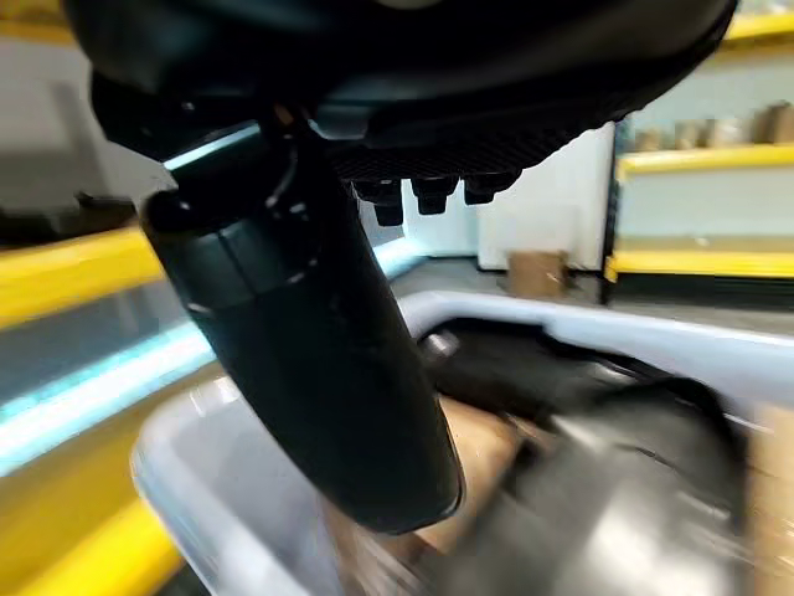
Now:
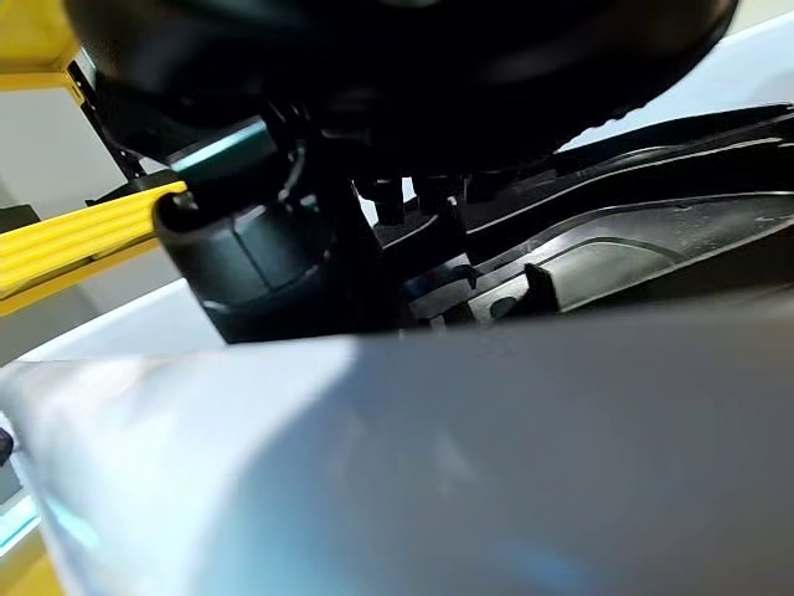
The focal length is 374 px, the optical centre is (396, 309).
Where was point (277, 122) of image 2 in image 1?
on the gripper
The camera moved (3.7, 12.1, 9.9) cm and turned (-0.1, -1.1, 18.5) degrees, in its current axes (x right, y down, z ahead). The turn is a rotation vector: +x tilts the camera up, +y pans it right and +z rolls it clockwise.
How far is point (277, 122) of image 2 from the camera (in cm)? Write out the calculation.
Match in image 1: it moves with the camera, so can't triangulate
Depth ≈ 6.4 cm
